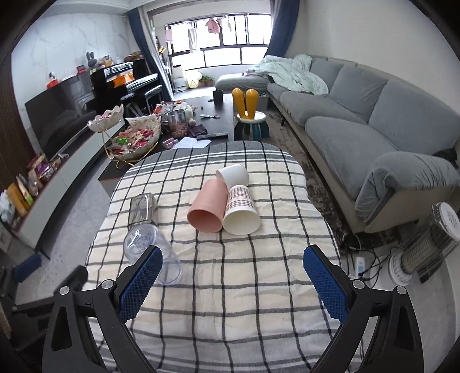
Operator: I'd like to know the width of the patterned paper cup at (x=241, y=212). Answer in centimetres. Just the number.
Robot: 6.1
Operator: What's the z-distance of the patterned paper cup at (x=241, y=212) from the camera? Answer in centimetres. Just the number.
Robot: 32.2
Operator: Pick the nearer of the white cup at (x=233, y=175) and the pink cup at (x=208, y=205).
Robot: pink cup
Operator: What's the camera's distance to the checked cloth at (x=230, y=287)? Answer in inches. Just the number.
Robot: 11.2
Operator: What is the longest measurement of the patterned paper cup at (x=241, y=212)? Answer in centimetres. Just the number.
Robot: 10.1
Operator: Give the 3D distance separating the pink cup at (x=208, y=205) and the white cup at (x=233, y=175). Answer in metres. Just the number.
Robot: 0.106
